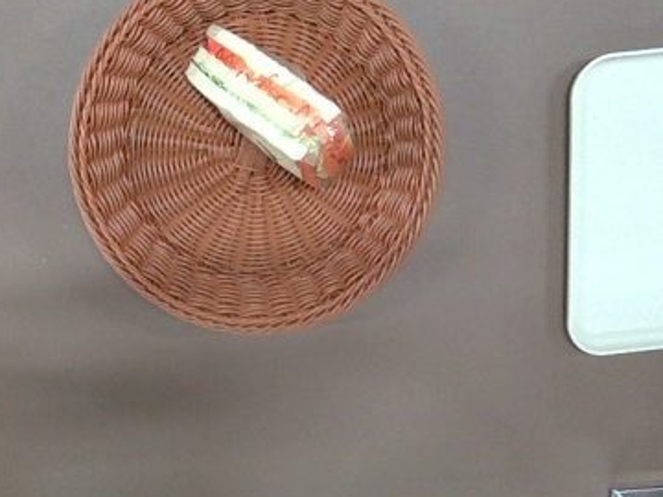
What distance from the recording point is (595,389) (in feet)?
2.307

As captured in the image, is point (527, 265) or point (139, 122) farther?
point (527, 265)

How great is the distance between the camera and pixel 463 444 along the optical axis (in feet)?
2.294

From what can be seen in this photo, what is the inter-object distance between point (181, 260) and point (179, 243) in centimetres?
1.5

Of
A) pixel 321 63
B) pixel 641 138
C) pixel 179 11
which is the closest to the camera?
pixel 179 11

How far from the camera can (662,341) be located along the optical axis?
0.699m

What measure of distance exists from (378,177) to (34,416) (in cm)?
38.7

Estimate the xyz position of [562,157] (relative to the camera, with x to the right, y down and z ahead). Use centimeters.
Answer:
(19.7, -7.7, 65.2)

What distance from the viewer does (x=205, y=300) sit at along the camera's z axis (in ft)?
1.960

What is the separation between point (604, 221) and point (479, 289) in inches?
4.85

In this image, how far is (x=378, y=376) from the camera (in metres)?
0.674

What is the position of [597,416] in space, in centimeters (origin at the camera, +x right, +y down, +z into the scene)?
(25.3, 16.3, 71.0)

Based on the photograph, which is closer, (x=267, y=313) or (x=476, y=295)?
(x=267, y=313)

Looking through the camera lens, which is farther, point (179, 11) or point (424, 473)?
point (424, 473)

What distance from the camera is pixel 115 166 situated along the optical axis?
58.2cm

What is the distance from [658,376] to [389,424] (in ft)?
0.844

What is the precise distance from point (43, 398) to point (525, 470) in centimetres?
47.1

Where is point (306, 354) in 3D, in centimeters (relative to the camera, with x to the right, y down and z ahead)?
(-2.4, 9.9, 66.0)

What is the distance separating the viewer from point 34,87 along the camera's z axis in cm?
58.2

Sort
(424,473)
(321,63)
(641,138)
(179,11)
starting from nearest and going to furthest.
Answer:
(179,11)
(321,63)
(641,138)
(424,473)

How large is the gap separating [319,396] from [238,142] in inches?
9.80

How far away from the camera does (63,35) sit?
57.7 centimetres

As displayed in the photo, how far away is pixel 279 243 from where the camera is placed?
0.621 meters
